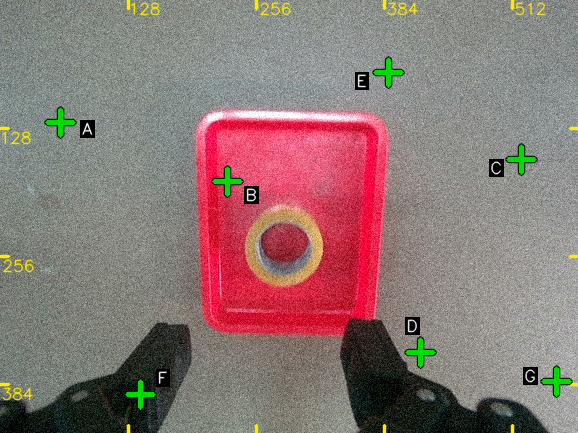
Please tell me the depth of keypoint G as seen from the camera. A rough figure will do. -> Roughly 587mm
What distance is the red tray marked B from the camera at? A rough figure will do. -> Roughly 519mm
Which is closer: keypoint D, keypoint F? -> Keypoint F
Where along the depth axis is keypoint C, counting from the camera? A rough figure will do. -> Roughly 508mm
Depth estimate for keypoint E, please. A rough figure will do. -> Roughly 485mm
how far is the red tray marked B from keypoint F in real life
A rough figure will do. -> Roughly 413mm
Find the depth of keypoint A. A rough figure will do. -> Roughly 506mm
